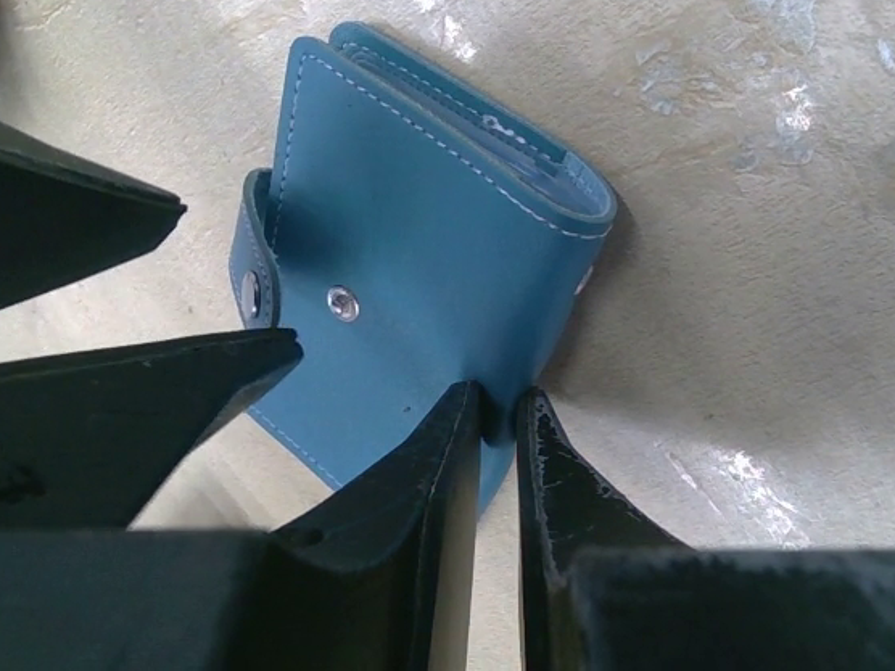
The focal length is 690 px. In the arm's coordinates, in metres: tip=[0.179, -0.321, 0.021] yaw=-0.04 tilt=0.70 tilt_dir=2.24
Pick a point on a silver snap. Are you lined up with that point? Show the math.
Silver snap: pixel (343, 304)
Spot straight below the gripper: (527, 381)
Gap right in the image ≈ -0.038 m
Gap up in the image ≈ 0.018 m
Image right, in the arm's axes = (cos(yaw), sin(yaw)) = (cos(-0.04), sin(-0.04)) = (0.999, -0.040)
Image up, in the arm's axes = (-sin(yaw), cos(yaw)) = (0.040, 0.999)
Move = gap right × image right + gap up × image up = -0.038 × (0.999, -0.040) + 0.018 × (0.040, 0.999) = (-0.037, 0.020) m
New position = tip + move = (0.179, -0.321) + (-0.037, 0.020) = (0.142, -0.301) m
Distance to move = √((-0.037)² + 0.020²) = 0.042 m
Lined up (within 0.02 m)? 0.042 ≥ 0.02, so no
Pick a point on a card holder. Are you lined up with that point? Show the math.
Card holder: pixel (424, 219)
Spot straight below the gripper: (527, 381)
Gap right in the image ≈ -0.015 m
Gap up in the image ≈ 0.040 m
Image right, in the arm's axes = (cos(yaw), sin(yaw)) = (cos(-0.04), sin(-0.04)) = (0.999, -0.040)
Image up, in the arm's axes = (-sin(yaw), cos(yaw)) = (0.040, 0.999)
Move = gap right × image right + gap up × image up = -0.015 × (0.999, -0.040) + 0.040 × (0.040, 0.999) = (-0.013, 0.041) m
New position = tip + move = (0.179, -0.321) + (-0.013, 0.041) = (0.166, -0.280) m
Distance to move = √((-0.013)² + 0.041²) = 0.043 m
Lined up (within 0.02 m)? 0.043 ≥ 0.02, so no
